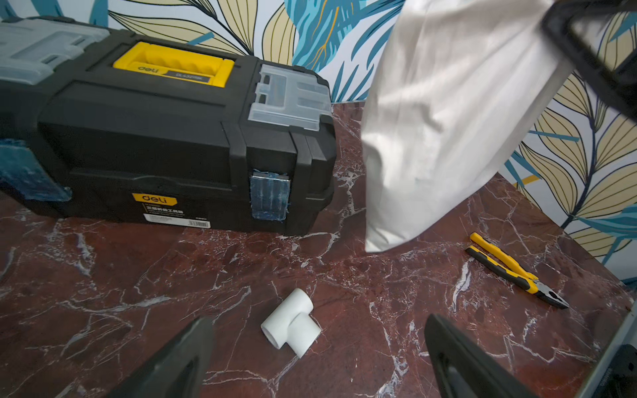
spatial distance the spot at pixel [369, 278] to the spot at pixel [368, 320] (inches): 2.3
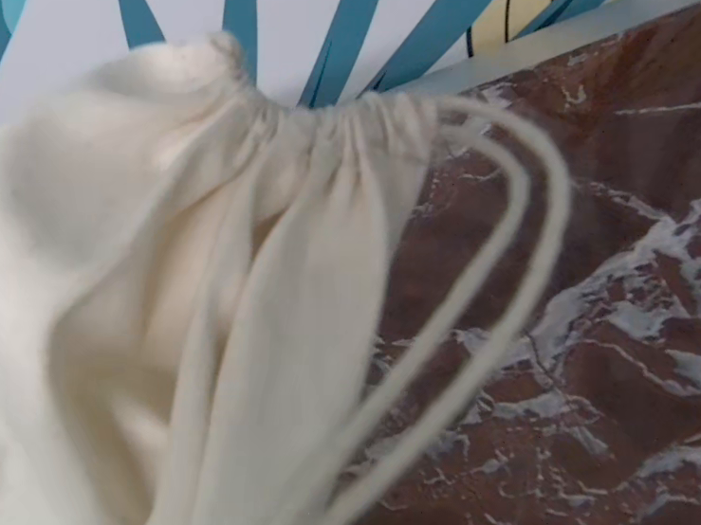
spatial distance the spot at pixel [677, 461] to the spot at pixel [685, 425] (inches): 0.4
